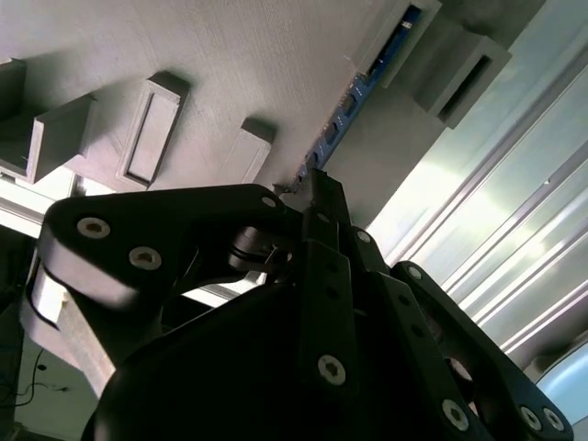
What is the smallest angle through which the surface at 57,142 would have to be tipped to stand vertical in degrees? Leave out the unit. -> 1
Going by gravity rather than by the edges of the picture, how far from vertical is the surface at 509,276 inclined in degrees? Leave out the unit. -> 89
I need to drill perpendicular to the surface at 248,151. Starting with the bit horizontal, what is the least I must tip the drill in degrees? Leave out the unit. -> 81
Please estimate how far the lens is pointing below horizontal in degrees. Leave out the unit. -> 56
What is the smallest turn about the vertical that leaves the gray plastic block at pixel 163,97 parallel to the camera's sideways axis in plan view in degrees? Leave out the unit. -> 61
